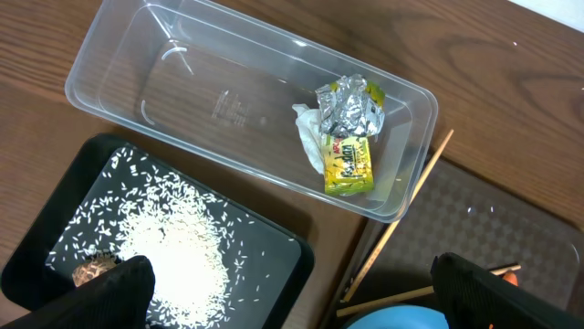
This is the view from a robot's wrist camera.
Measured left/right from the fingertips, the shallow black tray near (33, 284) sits 277 millimetres to the left.
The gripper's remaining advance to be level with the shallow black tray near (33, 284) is 153 millimetres.
